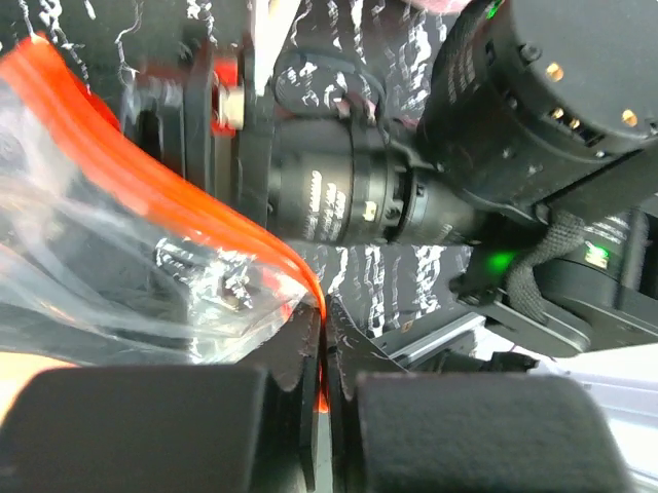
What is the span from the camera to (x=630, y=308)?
0.159 metres

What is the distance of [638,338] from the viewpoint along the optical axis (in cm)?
16.3

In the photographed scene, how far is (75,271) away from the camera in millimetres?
119

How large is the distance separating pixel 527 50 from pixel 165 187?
0.311ft

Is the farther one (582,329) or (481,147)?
(582,329)

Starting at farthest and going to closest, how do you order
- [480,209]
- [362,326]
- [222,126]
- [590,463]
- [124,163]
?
[362,326], [480,209], [222,126], [124,163], [590,463]

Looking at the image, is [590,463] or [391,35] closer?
[590,463]

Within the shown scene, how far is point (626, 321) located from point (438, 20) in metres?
0.499

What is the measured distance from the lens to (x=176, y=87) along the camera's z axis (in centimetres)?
10.2

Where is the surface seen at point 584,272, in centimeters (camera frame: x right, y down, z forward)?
(10.4, 0.9, 16.2)

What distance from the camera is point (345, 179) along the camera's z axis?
0.490 feet

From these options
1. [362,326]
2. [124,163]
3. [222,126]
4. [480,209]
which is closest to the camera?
[124,163]

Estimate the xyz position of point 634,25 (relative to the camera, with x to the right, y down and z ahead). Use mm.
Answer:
(78, -57, 101)

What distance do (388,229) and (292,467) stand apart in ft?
0.378

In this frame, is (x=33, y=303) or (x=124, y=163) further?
(x=33, y=303)

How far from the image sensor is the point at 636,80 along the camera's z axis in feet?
0.327

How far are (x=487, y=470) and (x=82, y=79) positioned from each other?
298mm

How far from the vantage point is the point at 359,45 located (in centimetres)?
42.1

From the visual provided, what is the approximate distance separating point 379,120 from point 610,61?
0.081 m

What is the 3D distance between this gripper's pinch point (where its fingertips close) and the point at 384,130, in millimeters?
70

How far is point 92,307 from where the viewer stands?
0.122 metres

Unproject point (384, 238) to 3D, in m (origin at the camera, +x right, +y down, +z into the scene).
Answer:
(0.023, -0.005, 0.169)

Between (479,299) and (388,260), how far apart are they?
11.83 inches

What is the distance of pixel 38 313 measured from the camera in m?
0.124

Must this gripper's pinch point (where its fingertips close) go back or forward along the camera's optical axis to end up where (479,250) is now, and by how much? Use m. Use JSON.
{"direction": "forward", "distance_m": 0.040}

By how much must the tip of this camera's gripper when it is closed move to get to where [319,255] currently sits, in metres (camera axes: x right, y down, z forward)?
(-0.009, -0.014, 0.245)

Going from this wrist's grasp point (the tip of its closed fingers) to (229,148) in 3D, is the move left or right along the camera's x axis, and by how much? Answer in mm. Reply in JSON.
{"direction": "left", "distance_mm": 29}
